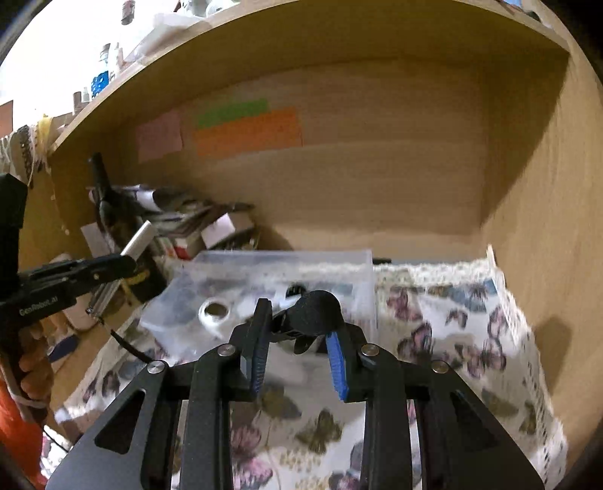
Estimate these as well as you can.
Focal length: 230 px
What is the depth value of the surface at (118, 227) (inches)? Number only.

11.9

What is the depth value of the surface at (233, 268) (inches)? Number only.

14.7

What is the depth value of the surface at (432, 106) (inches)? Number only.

10.0

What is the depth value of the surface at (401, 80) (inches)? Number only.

9.8

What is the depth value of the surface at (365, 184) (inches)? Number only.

13.9

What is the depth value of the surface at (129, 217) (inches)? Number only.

12.7

